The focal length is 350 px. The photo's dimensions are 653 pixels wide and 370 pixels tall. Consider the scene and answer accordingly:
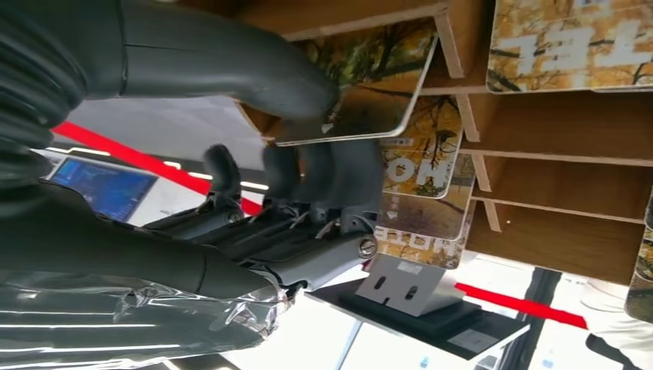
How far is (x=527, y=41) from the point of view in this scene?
11.1cm

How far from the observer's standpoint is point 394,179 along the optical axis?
15.2 cm

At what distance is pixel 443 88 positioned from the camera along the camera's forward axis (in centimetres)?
12.6

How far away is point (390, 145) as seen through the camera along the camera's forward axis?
0.508 ft

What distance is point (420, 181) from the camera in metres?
0.147

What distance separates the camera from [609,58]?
0.102m
